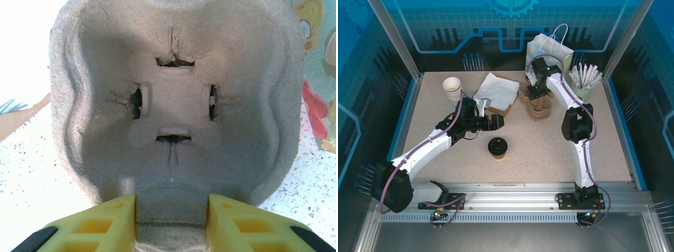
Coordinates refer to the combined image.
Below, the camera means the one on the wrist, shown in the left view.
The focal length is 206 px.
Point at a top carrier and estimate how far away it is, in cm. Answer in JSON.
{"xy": [173, 105], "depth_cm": 12.5}
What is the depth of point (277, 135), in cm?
8.5
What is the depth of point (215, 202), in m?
0.080
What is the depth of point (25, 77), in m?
0.137
